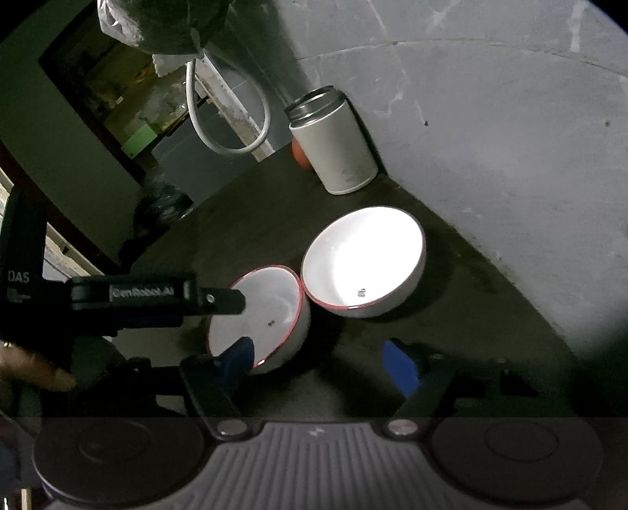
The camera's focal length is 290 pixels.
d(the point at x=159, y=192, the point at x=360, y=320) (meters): 1.749
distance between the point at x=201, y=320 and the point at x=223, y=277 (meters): 0.058
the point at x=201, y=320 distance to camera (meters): 0.295
